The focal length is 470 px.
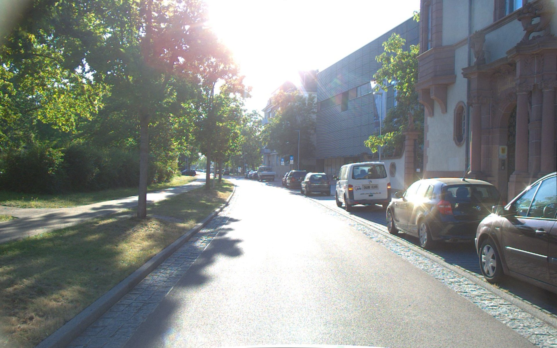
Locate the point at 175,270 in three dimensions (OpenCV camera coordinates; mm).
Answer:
(-1656, 1454, 7190)

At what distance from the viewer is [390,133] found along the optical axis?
31.6 meters

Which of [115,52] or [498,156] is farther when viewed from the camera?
[498,156]

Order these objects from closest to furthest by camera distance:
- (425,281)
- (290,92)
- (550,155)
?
1. (425,281)
2. (550,155)
3. (290,92)

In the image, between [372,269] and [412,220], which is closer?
[372,269]

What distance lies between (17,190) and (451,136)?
1799cm

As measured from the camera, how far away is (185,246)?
951cm

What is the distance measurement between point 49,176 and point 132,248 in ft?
40.1

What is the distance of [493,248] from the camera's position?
687 cm

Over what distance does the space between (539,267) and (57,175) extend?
18.2 meters

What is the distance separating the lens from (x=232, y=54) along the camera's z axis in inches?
455

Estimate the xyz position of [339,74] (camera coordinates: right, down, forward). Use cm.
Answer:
(735, -1200, 6083)

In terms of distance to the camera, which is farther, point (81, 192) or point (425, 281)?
point (81, 192)

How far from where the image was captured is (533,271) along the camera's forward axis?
5871mm

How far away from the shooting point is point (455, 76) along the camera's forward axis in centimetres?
2006

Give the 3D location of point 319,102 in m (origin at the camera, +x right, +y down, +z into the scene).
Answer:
(5.32, -9.58, 68.47)

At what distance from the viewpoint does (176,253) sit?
8.65 metres

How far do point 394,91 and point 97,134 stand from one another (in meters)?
26.3

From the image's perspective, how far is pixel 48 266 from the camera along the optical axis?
21.3ft

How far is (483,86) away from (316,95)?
6090 centimetres

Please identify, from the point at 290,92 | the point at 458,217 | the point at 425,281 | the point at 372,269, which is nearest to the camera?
the point at 425,281

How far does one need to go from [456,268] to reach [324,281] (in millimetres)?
2713

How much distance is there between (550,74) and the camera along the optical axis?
14132 mm
